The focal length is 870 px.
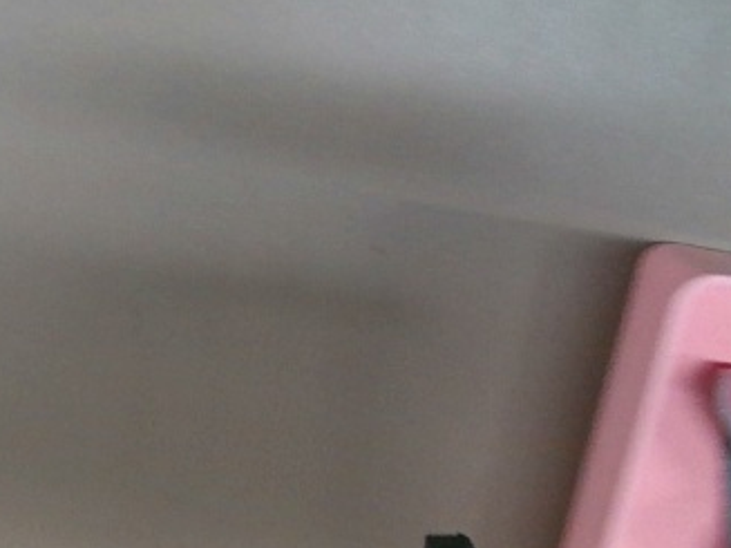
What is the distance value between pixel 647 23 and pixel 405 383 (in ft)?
0.668

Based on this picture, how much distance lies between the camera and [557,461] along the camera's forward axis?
0.454m

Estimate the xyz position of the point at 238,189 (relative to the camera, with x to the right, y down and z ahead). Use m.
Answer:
(-0.065, -0.043, 0.437)

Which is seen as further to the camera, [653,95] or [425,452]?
[425,452]

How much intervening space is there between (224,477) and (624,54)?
295 millimetres

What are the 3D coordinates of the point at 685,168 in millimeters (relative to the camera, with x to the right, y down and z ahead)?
(142, -48, 414)

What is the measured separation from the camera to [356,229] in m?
0.437

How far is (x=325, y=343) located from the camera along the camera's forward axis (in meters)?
0.453

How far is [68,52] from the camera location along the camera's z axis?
16.88 inches

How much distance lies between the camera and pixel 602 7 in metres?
0.400

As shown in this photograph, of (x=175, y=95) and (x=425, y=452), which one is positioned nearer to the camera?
(x=175, y=95)

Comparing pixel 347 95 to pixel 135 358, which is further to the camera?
pixel 135 358

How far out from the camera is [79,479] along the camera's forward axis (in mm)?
488

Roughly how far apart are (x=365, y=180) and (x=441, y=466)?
153 millimetres

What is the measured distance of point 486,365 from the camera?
0.446 metres

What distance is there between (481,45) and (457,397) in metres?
0.173

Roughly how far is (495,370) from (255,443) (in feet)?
0.436

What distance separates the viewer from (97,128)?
43.7 centimetres

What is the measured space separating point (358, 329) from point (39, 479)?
0.700ft

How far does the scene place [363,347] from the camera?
0.451m

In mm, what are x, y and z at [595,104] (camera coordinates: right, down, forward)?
(103, -78, 411)
